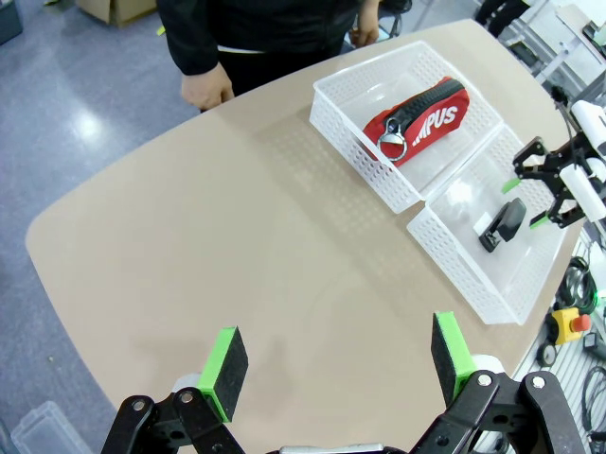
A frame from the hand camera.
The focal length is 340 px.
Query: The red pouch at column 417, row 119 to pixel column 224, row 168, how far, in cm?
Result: 26.9 centimeters
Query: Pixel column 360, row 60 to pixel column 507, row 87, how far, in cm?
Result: 42.8 centimeters
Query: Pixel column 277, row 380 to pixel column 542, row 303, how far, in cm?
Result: 47.0 centimeters
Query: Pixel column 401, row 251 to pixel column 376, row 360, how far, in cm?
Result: 15.4 centimeters
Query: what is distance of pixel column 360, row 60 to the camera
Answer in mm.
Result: 582 millimeters
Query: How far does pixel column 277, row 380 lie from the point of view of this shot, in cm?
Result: 36.4 centimeters
